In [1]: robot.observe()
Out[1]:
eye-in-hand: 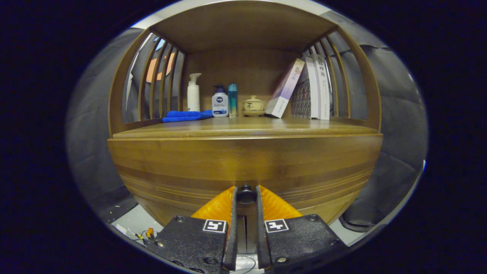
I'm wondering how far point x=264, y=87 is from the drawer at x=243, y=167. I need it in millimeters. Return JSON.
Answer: {"value_mm": 410}
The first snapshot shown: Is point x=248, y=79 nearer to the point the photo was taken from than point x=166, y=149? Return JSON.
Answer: {"value": false}
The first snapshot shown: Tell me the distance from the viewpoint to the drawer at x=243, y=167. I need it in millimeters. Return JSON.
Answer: {"value_mm": 144}
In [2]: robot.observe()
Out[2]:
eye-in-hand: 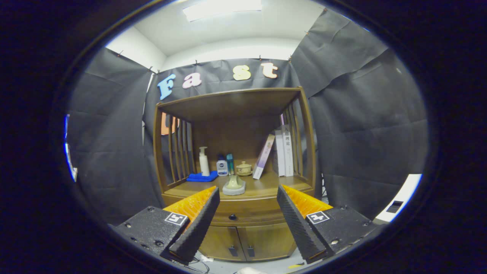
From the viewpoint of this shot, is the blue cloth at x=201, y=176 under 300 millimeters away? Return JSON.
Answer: {"value": false}
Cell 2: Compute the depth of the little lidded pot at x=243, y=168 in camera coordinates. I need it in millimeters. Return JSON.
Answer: {"value_mm": 602}
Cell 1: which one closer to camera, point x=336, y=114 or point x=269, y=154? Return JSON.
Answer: {"value": "point x=269, y=154"}
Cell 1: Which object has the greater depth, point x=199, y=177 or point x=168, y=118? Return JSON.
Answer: {"value": "point x=168, y=118"}
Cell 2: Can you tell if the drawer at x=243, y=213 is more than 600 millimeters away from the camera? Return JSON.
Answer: {"value": false}
